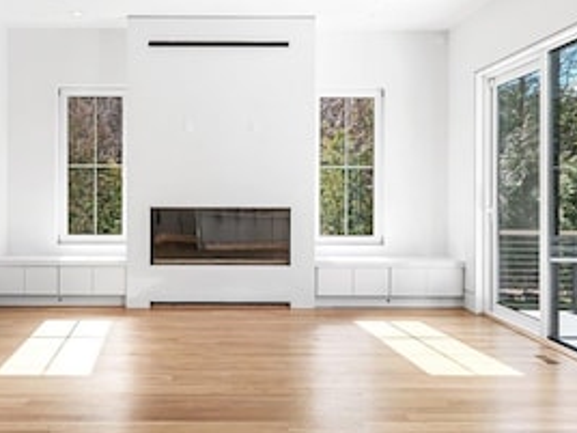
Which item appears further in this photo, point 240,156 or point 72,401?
point 240,156

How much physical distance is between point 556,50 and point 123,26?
4301 millimetres

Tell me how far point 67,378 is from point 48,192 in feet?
14.0

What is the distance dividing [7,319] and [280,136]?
3.12m

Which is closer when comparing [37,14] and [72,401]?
[72,401]

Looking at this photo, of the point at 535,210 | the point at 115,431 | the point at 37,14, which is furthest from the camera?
the point at 37,14

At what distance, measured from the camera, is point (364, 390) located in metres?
4.56

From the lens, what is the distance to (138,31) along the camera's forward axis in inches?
325

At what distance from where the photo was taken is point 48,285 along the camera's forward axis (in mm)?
8246

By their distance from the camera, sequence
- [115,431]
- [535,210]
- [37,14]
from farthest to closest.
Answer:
[37,14] > [535,210] > [115,431]

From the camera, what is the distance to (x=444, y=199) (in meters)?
8.99

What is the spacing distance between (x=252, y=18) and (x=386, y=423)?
5298 millimetres

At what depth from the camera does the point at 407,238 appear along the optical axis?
896 cm

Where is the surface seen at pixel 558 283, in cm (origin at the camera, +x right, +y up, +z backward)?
(193, -49, -632)

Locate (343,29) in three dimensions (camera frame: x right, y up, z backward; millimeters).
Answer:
(526, 1841, -8728)

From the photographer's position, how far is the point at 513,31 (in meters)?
6.91

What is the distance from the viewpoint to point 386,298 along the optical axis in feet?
27.7

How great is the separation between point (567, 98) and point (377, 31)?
3128 mm

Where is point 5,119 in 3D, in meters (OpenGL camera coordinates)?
(-2.88, 0.98, -8.62)

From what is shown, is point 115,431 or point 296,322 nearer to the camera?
point 115,431

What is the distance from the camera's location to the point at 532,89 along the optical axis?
6.83 m

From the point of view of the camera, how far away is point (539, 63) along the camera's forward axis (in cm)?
662

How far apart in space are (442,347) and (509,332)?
1.03 meters
